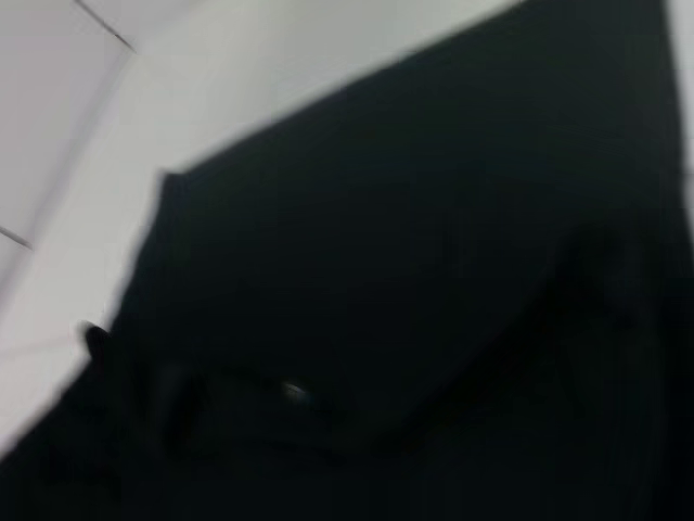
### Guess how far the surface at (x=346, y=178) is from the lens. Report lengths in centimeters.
51.3 centimeters

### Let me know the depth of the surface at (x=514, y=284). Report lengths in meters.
0.364 meters

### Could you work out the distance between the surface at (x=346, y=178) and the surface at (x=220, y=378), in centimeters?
17.9 centimeters

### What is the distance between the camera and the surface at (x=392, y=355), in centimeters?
39.1 centimeters

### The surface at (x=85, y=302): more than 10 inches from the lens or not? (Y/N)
Y

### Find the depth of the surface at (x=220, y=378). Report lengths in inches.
18.9 inches

